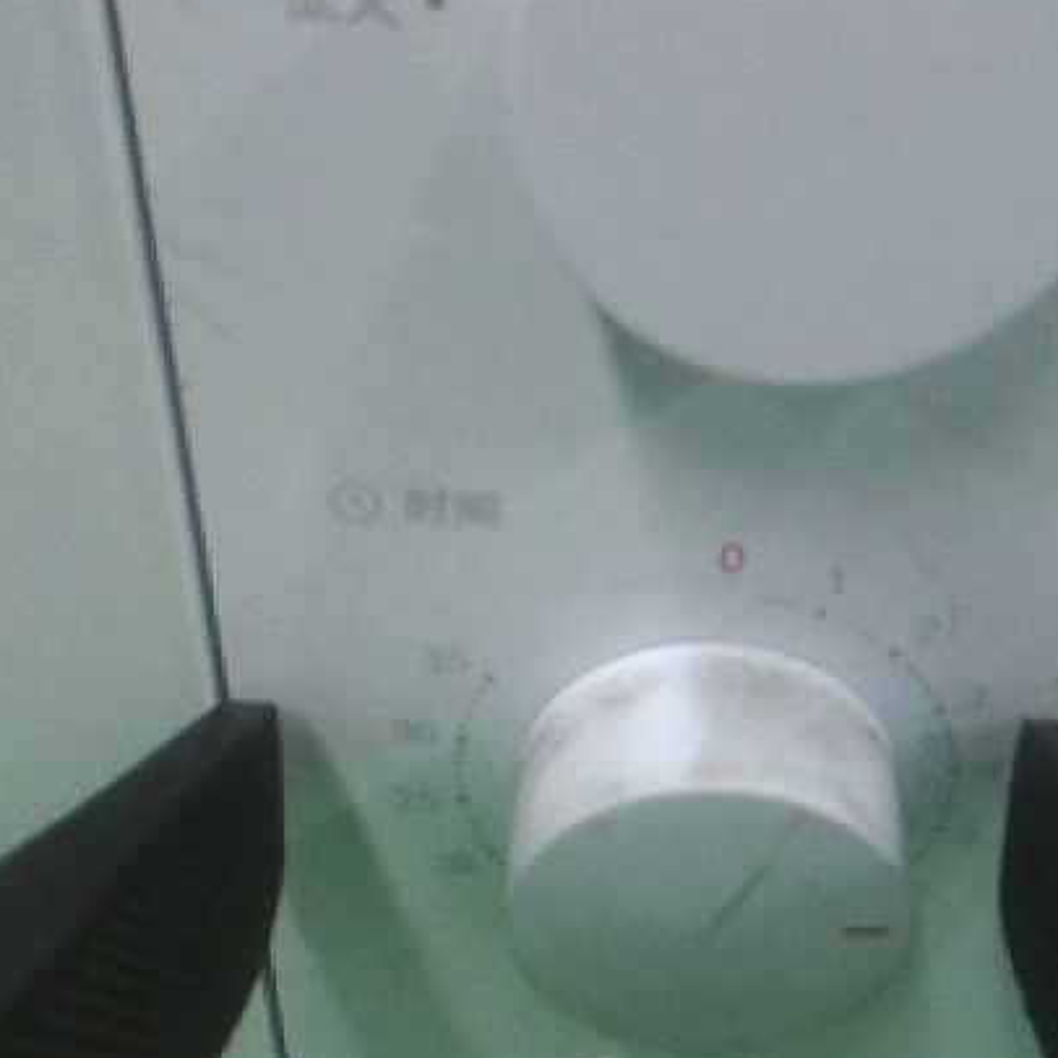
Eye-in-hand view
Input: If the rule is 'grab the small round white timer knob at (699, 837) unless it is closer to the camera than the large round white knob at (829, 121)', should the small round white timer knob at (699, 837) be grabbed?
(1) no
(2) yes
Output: 2
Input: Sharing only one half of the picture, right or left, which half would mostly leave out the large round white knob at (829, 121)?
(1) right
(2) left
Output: 2
